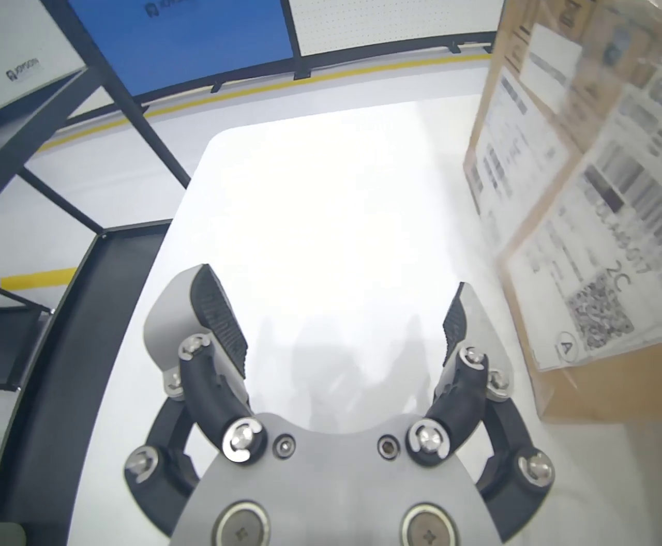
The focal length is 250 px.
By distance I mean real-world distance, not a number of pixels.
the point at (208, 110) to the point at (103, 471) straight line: 92.1 inches
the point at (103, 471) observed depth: 6.2 inches
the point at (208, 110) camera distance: 72.4 inches
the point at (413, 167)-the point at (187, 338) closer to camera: the point at (187, 338)
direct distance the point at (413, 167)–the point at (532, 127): 5.4 inches
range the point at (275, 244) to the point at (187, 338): 6.8 inches
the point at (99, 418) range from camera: 7.0 inches
